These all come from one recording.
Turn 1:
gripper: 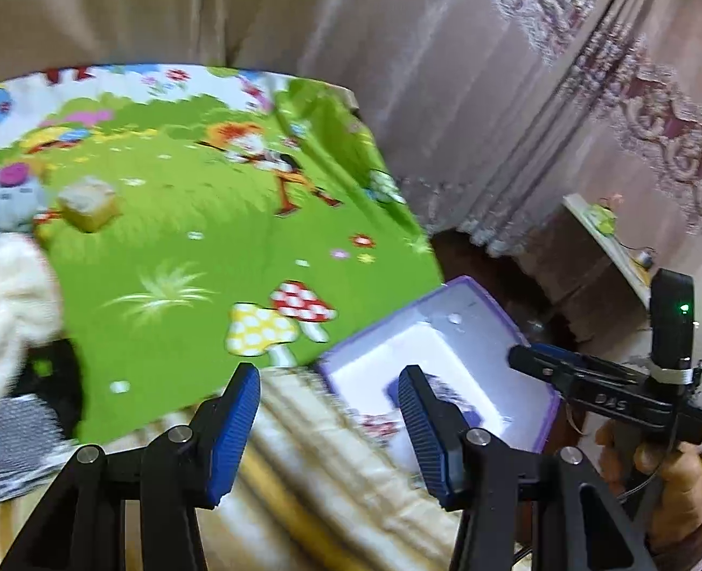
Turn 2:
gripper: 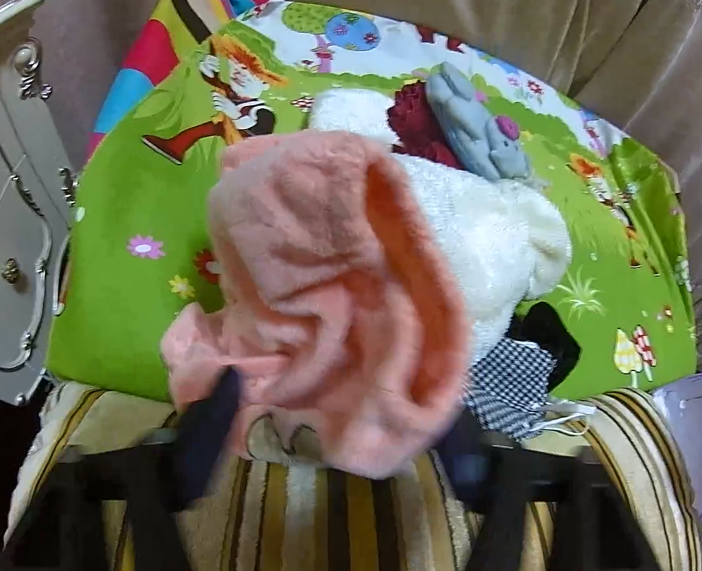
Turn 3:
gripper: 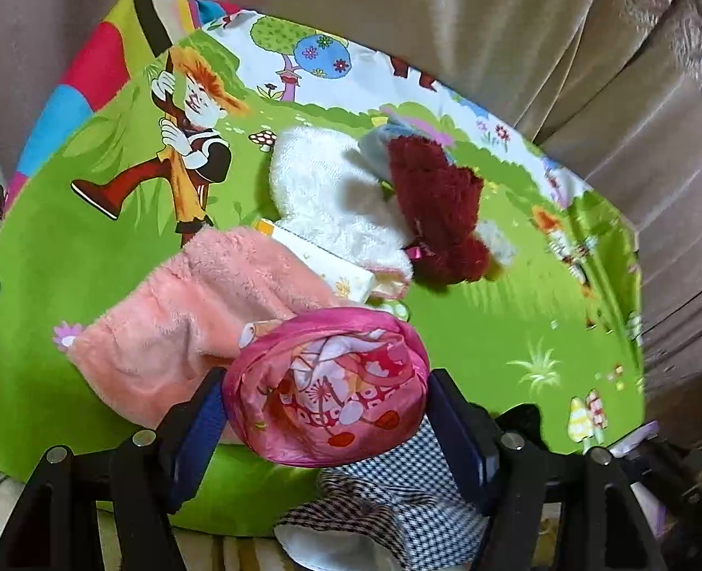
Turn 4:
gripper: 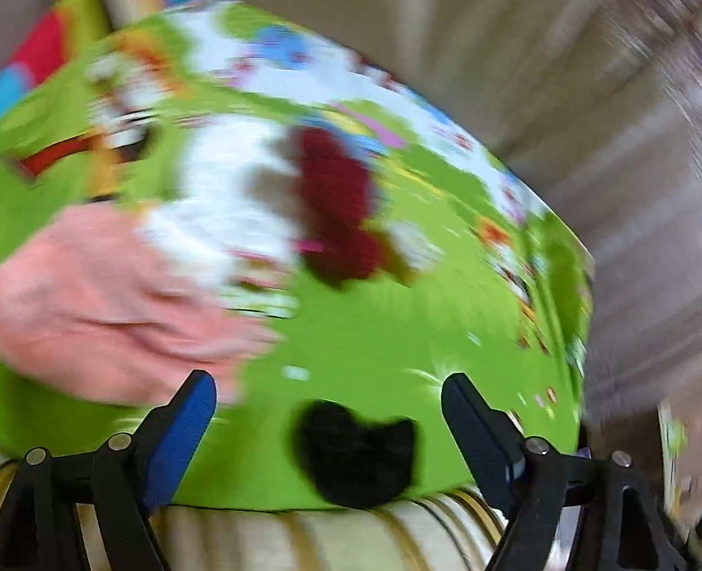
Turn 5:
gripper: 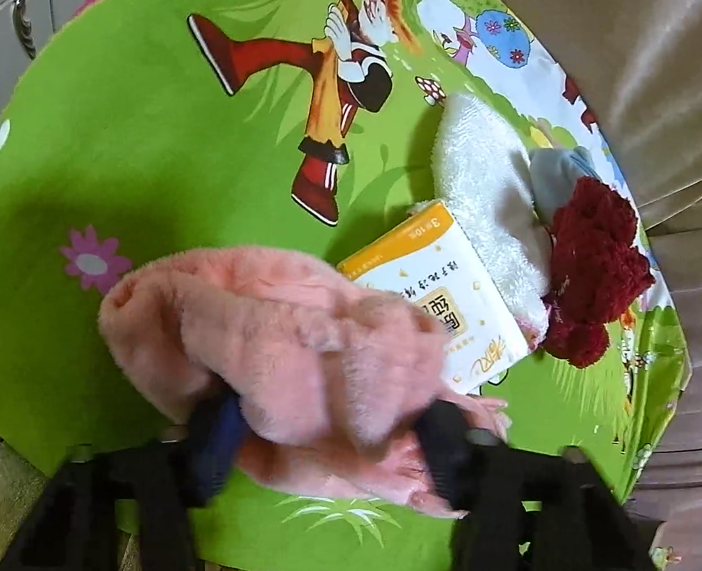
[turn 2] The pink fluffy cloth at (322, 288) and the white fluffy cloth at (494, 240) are 0.14 m apart.
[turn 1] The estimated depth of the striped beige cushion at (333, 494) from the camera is 0.15 m.
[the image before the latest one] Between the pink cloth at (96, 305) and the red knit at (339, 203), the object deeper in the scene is the red knit.
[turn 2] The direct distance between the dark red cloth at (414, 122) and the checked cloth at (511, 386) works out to 0.19 m.
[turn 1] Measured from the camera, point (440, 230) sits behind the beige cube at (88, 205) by 1.46 m.
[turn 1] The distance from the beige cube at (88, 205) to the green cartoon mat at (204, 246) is 0.13 m.
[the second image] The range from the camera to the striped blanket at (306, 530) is 0.10 m.
